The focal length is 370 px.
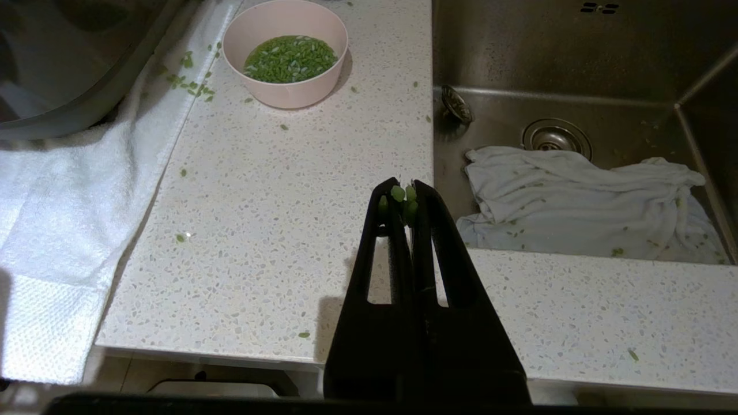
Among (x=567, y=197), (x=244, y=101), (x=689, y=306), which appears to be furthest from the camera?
(x=567, y=197)

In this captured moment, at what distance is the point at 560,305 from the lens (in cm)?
29.5

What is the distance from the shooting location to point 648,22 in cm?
54.4

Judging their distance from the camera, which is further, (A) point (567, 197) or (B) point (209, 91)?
(A) point (567, 197)

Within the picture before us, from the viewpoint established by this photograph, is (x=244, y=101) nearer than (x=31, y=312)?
No

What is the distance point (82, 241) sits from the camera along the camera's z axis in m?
0.32

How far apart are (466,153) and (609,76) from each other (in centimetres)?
28.1

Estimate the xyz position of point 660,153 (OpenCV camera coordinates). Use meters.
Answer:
(0.506, -0.096, 0.640)

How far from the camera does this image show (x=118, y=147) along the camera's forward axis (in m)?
0.36

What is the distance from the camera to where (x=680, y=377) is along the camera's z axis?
0.27m

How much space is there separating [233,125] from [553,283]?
335mm

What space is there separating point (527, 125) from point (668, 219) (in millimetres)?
271

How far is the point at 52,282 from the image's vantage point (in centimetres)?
30.9

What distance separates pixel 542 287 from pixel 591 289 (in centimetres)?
4.0

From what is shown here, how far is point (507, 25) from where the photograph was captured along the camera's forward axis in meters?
0.57

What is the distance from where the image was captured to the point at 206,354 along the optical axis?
0.949 ft

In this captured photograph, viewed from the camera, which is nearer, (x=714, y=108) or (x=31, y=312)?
(x=31, y=312)

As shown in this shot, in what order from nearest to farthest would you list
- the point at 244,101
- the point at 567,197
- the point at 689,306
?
the point at 689,306 < the point at 244,101 < the point at 567,197

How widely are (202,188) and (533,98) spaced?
59.1cm

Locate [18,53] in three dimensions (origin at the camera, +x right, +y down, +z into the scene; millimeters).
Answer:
(-298, -131, 307)

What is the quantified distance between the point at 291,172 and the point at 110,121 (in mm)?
194

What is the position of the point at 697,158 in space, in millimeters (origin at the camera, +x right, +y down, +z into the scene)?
(572, -87, 641)

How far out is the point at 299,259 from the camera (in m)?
0.32
